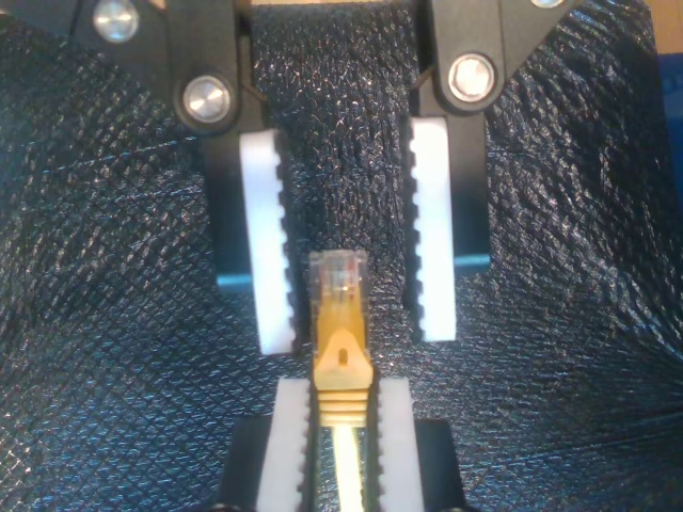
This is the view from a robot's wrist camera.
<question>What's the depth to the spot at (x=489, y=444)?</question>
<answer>Maybe 44 cm.</answer>
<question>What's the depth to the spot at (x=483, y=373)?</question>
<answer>Maybe 44 cm.</answer>
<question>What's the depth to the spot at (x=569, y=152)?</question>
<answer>Maybe 47 cm.</answer>
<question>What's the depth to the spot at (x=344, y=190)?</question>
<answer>Maybe 46 cm.</answer>
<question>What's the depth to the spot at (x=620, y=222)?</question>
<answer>Maybe 47 cm.</answer>
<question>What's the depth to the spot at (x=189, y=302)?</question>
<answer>Maybe 44 cm.</answer>
